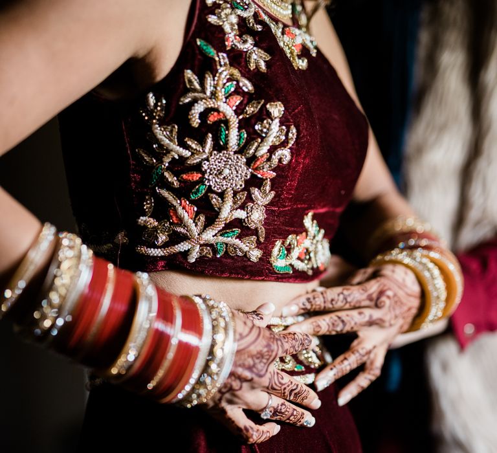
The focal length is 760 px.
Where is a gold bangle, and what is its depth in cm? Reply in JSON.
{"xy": [137, 327], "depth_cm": 47.0}
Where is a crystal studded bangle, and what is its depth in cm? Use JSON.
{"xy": [215, 354], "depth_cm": 48.9}
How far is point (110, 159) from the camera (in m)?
0.542
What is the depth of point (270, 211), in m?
0.567
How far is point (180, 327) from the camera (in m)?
0.485
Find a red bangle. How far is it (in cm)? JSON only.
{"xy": [183, 351], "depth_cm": 48.4}
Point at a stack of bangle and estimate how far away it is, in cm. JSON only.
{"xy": [124, 324], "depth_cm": 47.6}
